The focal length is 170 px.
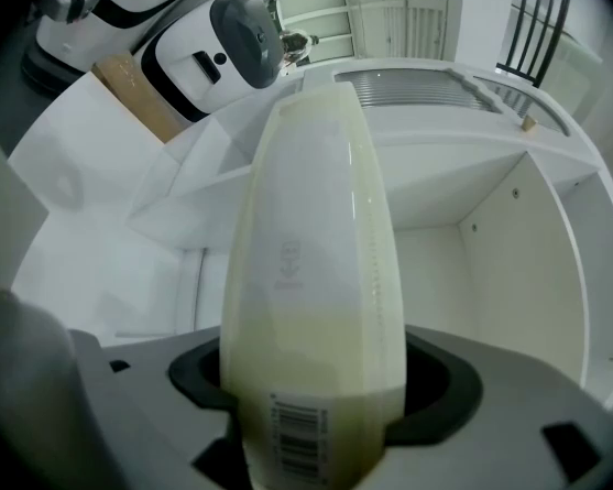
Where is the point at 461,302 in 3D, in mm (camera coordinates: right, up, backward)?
(305, -115, -242)

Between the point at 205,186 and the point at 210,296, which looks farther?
the point at 210,296

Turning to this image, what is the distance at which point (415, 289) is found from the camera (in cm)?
28.1

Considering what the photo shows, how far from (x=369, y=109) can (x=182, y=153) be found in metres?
0.571

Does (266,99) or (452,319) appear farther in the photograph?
(266,99)

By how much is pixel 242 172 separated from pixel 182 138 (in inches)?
17.17

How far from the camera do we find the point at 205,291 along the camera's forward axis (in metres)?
0.486

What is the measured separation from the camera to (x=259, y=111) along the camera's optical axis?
0.342 m

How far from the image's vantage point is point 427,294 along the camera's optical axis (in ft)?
0.887

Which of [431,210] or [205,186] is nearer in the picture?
[205,186]

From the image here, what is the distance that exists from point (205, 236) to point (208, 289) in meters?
0.187

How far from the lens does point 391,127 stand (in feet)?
0.452

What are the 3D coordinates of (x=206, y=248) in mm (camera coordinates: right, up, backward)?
(-345, -12, -529)

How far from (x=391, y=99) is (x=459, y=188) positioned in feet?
0.537

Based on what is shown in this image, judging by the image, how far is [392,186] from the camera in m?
0.206

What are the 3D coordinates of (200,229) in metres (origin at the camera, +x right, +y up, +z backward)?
(-0.253, 0.036, -0.363)

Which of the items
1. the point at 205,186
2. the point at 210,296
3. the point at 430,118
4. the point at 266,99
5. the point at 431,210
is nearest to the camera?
the point at 430,118

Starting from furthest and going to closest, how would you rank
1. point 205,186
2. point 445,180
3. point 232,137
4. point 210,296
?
point 210,296, point 232,137, point 205,186, point 445,180

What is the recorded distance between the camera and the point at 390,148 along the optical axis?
5.90 inches

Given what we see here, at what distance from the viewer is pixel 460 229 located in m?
0.279

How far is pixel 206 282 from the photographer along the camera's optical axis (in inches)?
19.45

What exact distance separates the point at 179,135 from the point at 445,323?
84.9cm

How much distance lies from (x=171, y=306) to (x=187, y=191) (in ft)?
1.488
